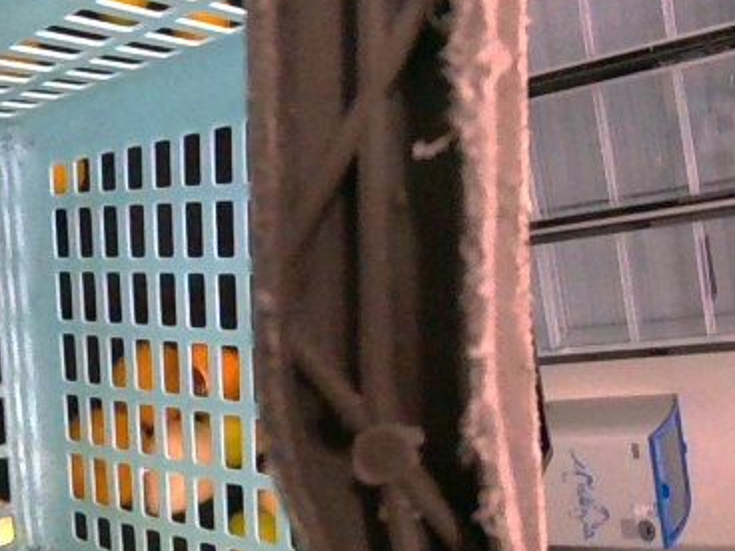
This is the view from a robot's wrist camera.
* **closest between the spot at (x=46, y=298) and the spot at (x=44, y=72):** the spot at (x=44, y=72)
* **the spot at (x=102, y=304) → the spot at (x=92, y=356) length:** 24 millimeters
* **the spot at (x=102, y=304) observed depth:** 329 millimeters
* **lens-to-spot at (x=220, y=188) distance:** 302 millimeters
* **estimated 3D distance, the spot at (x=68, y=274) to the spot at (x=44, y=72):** 96 millimeters
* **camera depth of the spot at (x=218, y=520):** 318 millimeters
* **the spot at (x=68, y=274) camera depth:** 343 millimeters
